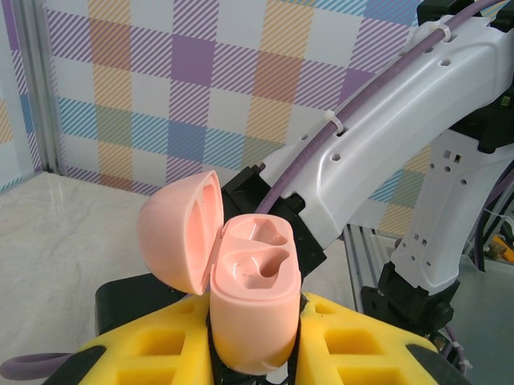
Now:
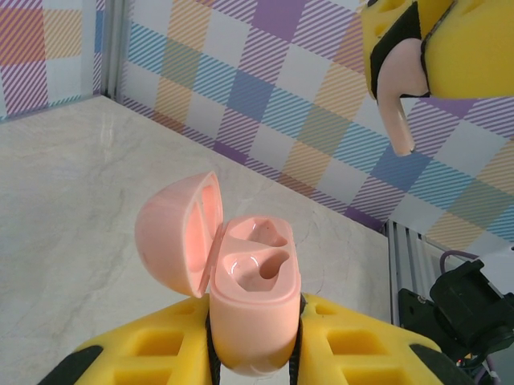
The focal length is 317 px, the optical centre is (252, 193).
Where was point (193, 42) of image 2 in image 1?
[122, 103]
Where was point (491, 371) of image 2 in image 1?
[453, 342]
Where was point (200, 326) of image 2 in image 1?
on the gripper
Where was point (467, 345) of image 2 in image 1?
[419, 327]
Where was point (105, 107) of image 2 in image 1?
[49, 183]
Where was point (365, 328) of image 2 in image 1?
on the gripper
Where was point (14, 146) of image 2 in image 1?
out of view
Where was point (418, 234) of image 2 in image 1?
[372, 230]
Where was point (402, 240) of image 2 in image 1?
[358, 239]
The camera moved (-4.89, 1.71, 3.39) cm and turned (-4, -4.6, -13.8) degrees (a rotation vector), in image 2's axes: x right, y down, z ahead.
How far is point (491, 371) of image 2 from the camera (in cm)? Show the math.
In image 1: (453, 342)
Lens distortion: small
Without the rotation = (453, 342) rotated by (4, 4.6, 13.8) degrees = (442, 369)
Shift in x = 442 - 491 = -49 px
Pixels from centre = 442 - 252 = 190 px
Depth = (focal length × move right - pixels from centre × move ahead) / shift = (317 × (-4.89) - 190 × 3.39) / (-49) = (-1550.13 - 644.1) / (-49) = -2194.23 / (-49) = 44.8 cm
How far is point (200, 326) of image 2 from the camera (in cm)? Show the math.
In image 1: it moves with the camera, so can't triangulate
Depth ≈ 7.1 cm
